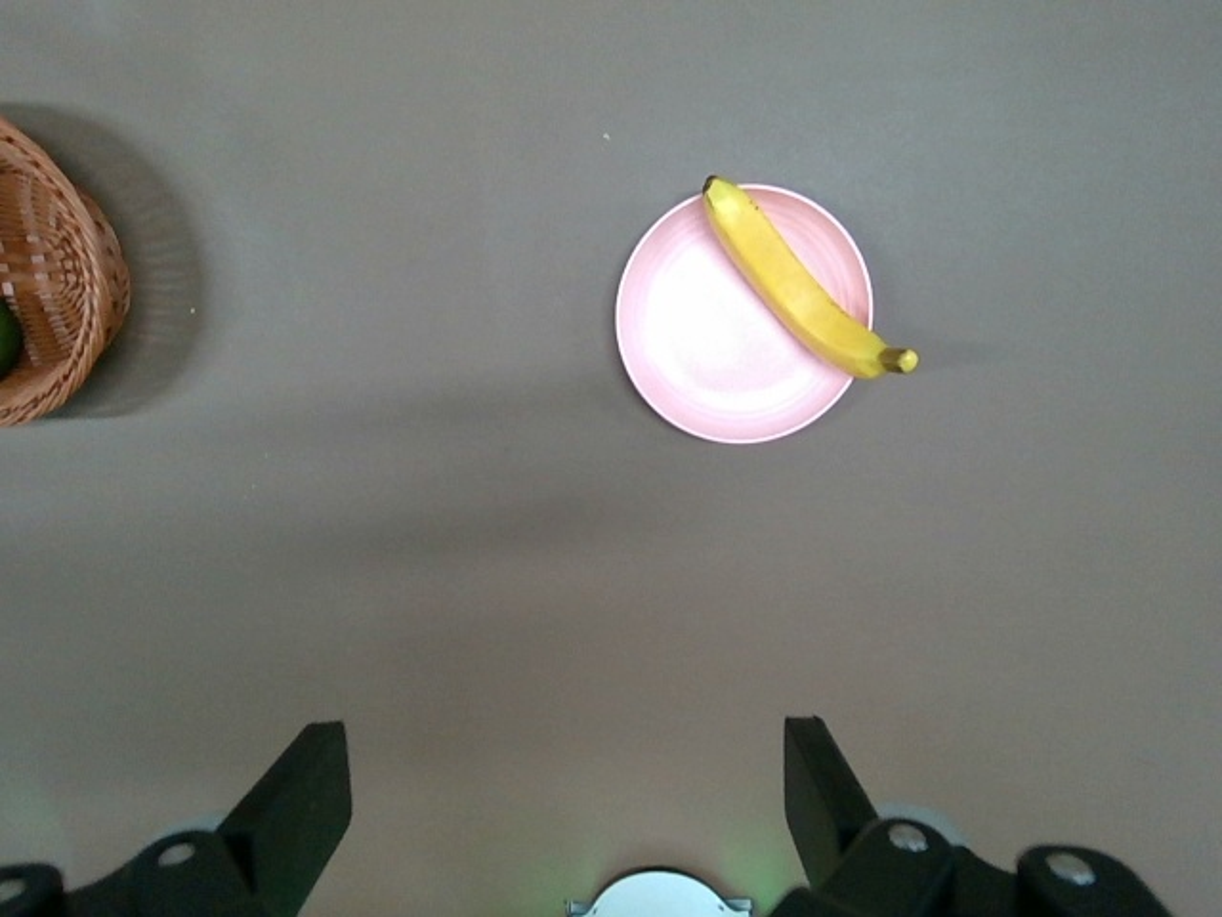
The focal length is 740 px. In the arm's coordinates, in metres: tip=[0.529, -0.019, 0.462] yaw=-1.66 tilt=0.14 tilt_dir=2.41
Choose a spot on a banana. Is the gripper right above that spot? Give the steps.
Banana: pixel (766, 258)
Spot straight below the gripper: (645, 404)
Gap right in the picture ≈ 0.090 m
Gap up in the picture ≈ 0.115 m
Picture right, in the arm's axes = (cos(yaw), sin(yaw)) = (cos(-1.66), sin(-1.66)) = (-0.089, -0.996)
Picture up, in the arm's axes = (-sin(yaw), cos(yaw)) = (0.996, -0.089)
Move = gap right · picture right + gap up · picture up = 0.090 · (-0.089, -0.996) + 0.115 · (0.996, -0.089) = (0.107, -0.100) m
Target = tip + move = (0.529, -0.019) + (0.107, -0.100) = (0.636, -0.119) m
Length of the move = √(0.107² + (-0.100)²) = 0.146 m
Lined up (within 0.02 m)? 0.146 ≥ 0.02, so no
